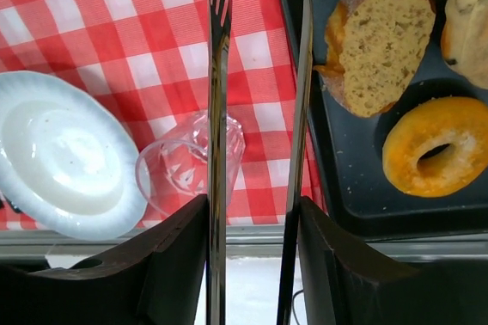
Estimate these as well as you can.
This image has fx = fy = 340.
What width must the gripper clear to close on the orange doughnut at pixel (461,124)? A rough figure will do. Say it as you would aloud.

Ten centimetres

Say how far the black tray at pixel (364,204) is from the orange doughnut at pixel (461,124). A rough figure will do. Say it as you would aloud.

Thirteen centimetres

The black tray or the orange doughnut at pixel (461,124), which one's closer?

The orange doughnut

